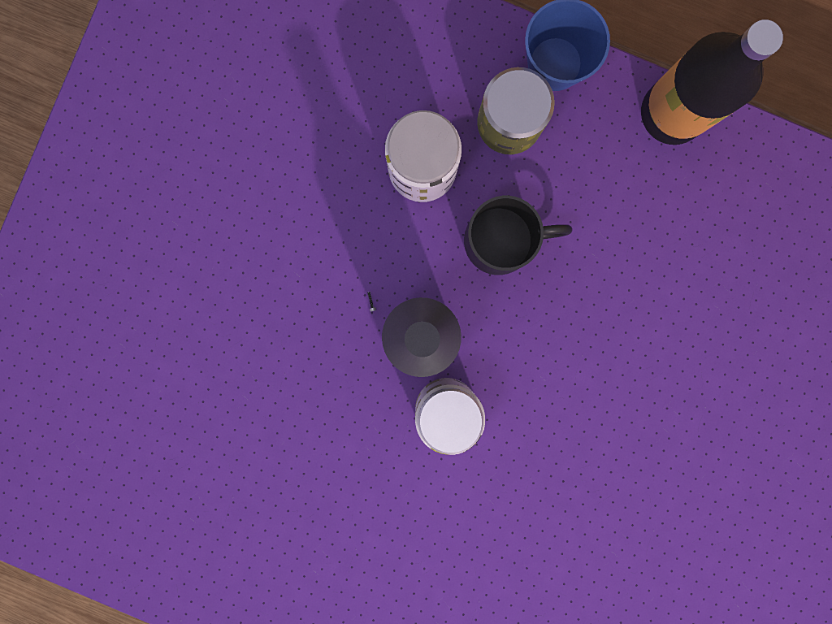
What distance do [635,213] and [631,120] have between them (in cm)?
10.6

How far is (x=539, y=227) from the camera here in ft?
3.489

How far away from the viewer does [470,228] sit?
105.4 cm

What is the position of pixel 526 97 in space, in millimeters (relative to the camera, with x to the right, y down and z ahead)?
(114, -221, 1043)

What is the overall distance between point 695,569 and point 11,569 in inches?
52.42

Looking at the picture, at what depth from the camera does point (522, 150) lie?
1.134 metres

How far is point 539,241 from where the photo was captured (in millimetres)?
1054

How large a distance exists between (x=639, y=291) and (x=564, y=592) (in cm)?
35.3

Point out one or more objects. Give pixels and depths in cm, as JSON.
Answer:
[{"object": "mug", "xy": [507, 235], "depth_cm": 114.8}]

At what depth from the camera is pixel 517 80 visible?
104.3 cm

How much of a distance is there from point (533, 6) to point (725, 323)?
38.18 inches

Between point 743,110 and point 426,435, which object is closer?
point 426,435

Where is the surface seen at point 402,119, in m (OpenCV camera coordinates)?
(-0.013, -0.191, 1.004)

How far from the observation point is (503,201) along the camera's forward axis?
1.085m

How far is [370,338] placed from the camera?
3.775 ft

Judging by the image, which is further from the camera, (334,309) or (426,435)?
(334,309)

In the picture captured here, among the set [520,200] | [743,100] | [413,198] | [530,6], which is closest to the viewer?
[743,100]

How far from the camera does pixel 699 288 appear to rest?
115.1cm
